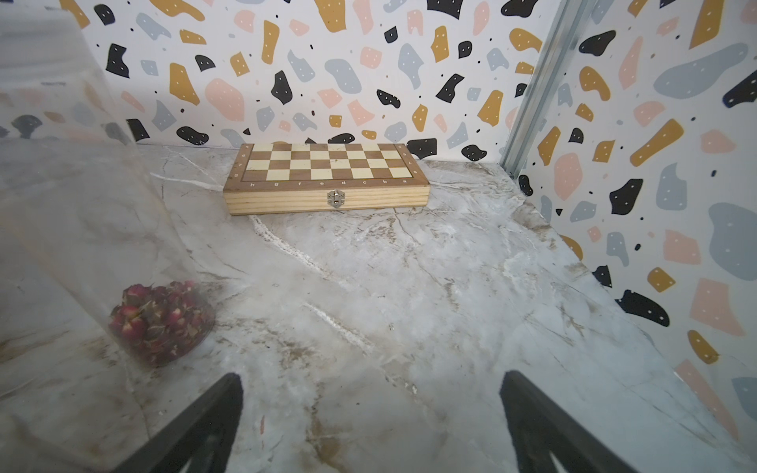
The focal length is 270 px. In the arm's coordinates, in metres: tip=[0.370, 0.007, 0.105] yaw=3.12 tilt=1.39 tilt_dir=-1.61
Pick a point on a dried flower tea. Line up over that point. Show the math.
Dried flower tea: pixel (162, 321)
Where the gripper would land: (362, 467)
Offset right in the image ≈ -0.128 m
Offset up in the image ≈ 0.055 m
Image right, in the arm's axes = (cos(yaw), sin(yaw)) = (cos(3.12), sin(3.12)) = (-1.000, 0.022)
Image up, in the arm's axes = (-sin(yaw), cos(yaw)) = (-0.022, -1.000)
Move = offset right × image right + offset up × image up = -0.128 × (-1.000, 0.022) + 0.055 × (-0.022, -1.000) = (0.127, -0.058) m
New position = tip + move = (0.370, 0.007) + (0.127, -0.058) = (0.497, -0.051) m
Length of the move = √(0.127² + (-0.058)²) = 0.140 m
Lined up already (within 0.02 m)? 0.140 ≥ 0.02, so no
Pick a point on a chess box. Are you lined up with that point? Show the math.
Chess box: pixel (327, 176)
Where the gripper would land: (362, 467)
Offset right in the image ≈ -0.053 m
Offset up in the image ≈ 0.254 m
Image right, in the arm's axes = (cos(yaw), sin(yaw)) = (cos(3.12), sin(3.12)) = (-1.000, 0.022)
Image up, in the arm's axes = (-sin(yaw), cos(yaw)) = (-0.022, -1.000)
Move = offset right × image right + offset up × image up = -0.053 × (-1.000, 0.022) + 0.254 × (-0.022, -1.000) = (0.047, -0.255) m
New position = tip + move = (0.370, 0.007) + (0.047, -0.255) = (0.417, -0.248) m
Length of the move = √(0.047² + (-0.255)²) = 0.259 m
Lined up (within 0.02 m)? 0.259 ≥ 0.02, so no
